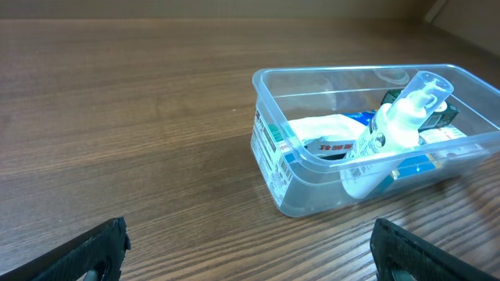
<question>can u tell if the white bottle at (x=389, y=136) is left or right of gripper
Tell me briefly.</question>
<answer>Easy: right.</answer>
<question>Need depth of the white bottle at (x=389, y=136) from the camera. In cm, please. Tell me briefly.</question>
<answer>It's about 22.5 cm away.</answer>
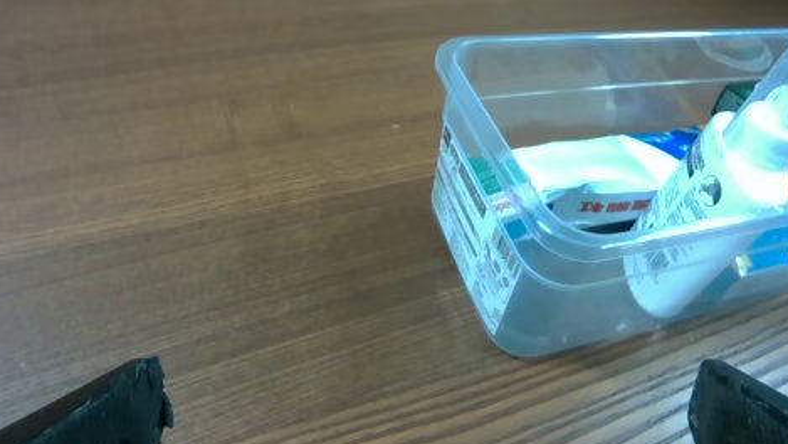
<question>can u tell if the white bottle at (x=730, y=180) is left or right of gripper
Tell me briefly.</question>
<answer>Easy: right.</answer>
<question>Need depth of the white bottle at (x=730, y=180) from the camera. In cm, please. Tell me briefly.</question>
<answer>It's about 22.5 cm away.</answer>
